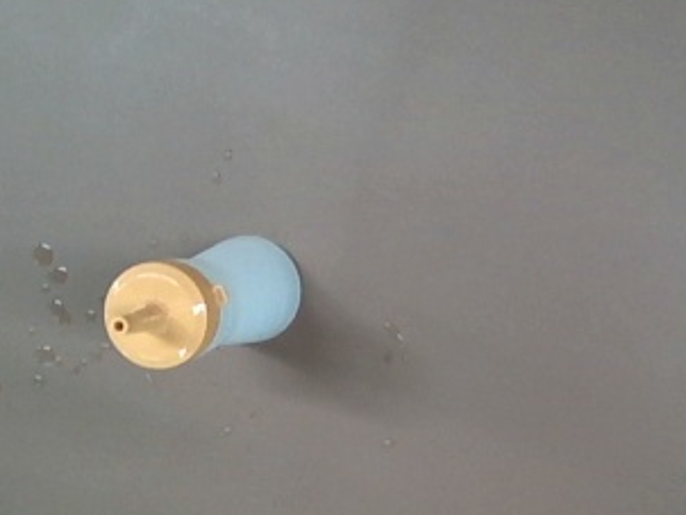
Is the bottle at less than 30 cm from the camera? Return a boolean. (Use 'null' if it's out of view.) False
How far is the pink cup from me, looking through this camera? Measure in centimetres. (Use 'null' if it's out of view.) null
